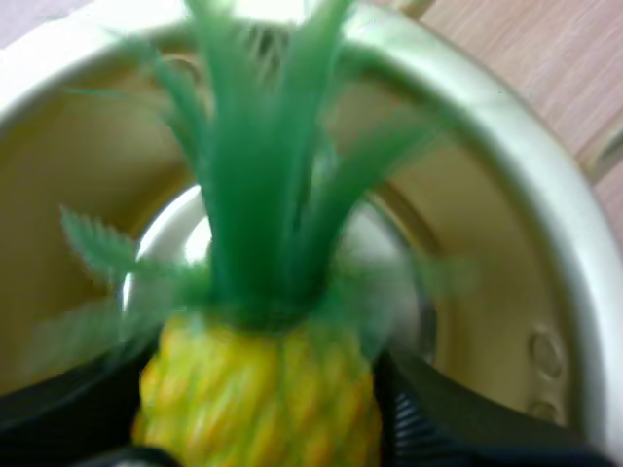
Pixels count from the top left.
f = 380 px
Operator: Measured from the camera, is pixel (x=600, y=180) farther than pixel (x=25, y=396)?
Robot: Yes.
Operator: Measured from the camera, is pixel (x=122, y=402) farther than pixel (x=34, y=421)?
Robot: Yes.
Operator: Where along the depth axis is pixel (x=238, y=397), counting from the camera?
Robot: ~2.9 inches.
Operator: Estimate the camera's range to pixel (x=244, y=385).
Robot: ~2.9 inches.
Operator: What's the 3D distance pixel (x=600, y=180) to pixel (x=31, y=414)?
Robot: ~6.9 inches.
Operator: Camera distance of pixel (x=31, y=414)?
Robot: ~2.5 inches.
